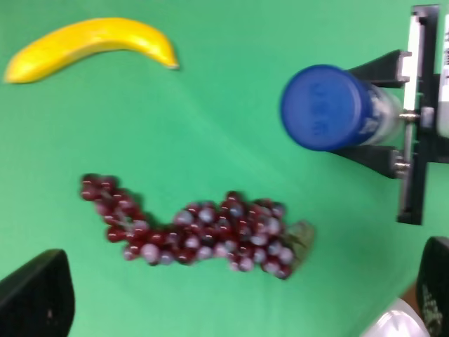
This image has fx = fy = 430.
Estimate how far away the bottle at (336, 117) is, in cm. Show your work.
Physical size ≈ 4.6 cm
Edges: (320, 150), (356, 78)
Size in pixels = √((356 − 320)² + (150 − 78)²) = 80 px
Depth = focal length × physical size ÷ size in pixels = 430 × 4.6 ÷ 80 = 24.7 cm
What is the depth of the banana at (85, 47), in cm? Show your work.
Physical size ≈ 17.3 cm
Edges: (15, 54), (167, 40)
Size in pixels = √((167 − 15)² + (54 − 40)²) = 153 px
Depth = focal length × physical size ÷ size in pixels = 430 × 17.3 ÷ 153 = 48.6 cm
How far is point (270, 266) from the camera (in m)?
0.478
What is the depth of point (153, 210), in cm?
49.4
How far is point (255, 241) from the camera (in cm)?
46.5
